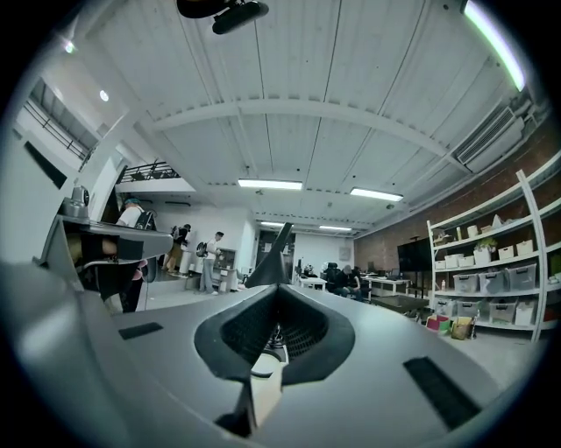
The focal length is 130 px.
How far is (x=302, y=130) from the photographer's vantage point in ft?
5.627

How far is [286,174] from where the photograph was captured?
2.752 metres

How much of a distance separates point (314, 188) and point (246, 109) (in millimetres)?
2277

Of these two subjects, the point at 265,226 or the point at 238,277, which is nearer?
the point at 238,277

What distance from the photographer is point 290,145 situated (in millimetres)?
2016

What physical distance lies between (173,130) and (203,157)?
2.612 feet

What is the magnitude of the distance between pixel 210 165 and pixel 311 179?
7.460 feet

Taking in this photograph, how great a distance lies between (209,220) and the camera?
434.2cm

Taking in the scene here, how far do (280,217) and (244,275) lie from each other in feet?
8.269

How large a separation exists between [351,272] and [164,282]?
15.141 ft

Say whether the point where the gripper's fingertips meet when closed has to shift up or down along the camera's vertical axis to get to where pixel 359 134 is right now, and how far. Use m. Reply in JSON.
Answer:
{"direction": "up", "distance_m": 1.316}

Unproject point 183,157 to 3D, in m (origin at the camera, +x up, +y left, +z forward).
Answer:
(1.374, 2.132, 2.378)

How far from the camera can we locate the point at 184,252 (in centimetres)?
353.0

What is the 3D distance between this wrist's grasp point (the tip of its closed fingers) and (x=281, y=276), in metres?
0.324

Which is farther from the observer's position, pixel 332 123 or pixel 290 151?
pixel 290 151

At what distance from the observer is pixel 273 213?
16.395ft

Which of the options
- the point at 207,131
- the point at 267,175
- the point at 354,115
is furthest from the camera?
the point at 267,175

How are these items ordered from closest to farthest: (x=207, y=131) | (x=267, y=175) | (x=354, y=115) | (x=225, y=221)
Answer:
(x=354, y=115) < (x=207, y=131) < (x=267, y=175) < (x=225, y=221)

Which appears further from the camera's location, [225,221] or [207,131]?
[225,221]

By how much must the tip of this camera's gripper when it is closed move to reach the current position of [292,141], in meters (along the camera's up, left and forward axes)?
(1.315, -0.199, 1.821)

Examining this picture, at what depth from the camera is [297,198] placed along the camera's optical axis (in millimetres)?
3678

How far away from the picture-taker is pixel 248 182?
2422mm

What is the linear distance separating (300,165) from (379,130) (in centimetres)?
147.2

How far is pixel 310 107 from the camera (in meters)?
1.246

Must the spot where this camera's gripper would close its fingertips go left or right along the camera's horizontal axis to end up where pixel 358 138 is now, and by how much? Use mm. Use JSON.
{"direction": "right", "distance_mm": 1200}

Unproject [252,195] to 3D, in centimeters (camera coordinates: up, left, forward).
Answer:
(72.8, 83.9, 383.9)

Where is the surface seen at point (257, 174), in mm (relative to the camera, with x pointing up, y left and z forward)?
(905, 457, 2525)
